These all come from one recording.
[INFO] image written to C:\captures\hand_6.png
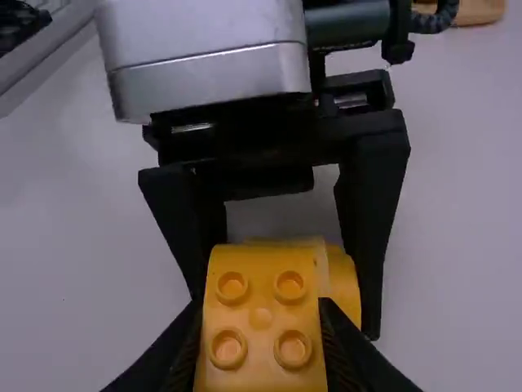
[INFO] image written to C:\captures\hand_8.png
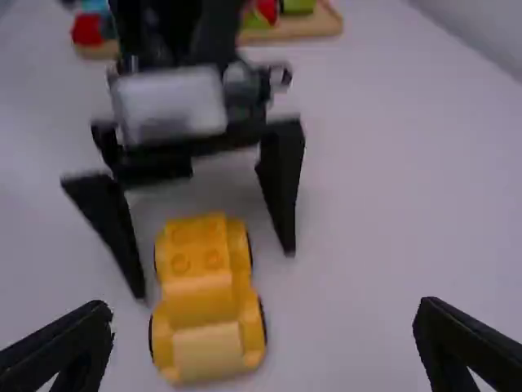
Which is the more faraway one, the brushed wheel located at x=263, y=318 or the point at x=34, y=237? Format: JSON {"value": "point at x=34, y=237"}
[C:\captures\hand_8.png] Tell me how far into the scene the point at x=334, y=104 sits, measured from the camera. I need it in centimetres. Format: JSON {"value_cm": 34.4}
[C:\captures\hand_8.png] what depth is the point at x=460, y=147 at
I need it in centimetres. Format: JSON {"value_cm": 30.0}
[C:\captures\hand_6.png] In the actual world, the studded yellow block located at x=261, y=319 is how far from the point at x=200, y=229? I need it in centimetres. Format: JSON {"value_cm": 4.9}
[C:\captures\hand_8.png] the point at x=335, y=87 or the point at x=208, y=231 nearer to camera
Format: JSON {"value": "point at x=208, y=231"}
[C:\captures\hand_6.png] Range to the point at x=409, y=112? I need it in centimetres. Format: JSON {"value_cm": 25.0}
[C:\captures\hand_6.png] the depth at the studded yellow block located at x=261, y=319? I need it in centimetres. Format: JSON {"value_cm": 8.5}
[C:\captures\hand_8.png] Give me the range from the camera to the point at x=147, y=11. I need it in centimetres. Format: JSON {"value_cm": 19.3}
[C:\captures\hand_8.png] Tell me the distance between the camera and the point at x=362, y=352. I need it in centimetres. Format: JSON {"value_cm": 18.2}
